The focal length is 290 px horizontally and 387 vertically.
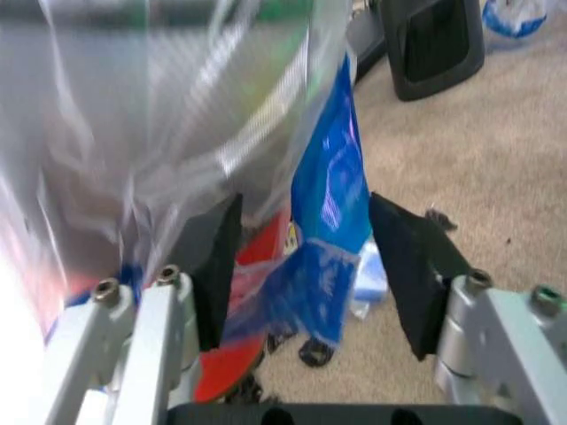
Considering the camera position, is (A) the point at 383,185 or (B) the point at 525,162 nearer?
(B) the point at 525,162

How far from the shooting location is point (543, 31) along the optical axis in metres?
0.69

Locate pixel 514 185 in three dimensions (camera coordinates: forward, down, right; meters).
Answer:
(0.461, -0.038, 0.375)

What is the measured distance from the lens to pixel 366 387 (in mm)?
384

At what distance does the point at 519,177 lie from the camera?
466 millimetres

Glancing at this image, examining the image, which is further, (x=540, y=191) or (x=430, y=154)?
(x=430, y=154)

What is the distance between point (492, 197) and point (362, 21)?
3.436 feet

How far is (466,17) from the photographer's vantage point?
2.234 feet

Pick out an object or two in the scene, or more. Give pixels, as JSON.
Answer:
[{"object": "bag", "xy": [329, 221]}]

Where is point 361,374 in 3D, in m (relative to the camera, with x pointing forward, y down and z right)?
(0.397, 0.164, 0.111)

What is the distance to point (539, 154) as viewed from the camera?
1.558ft

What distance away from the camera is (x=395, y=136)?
73.1 centimetres

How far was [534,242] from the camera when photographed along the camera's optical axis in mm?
390

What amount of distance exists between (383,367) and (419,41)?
24.72 inches

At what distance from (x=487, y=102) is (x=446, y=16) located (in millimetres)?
189

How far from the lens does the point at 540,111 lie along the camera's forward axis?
0.54 meters

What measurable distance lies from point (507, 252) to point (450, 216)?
10.0 cm

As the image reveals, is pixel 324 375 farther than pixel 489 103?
No
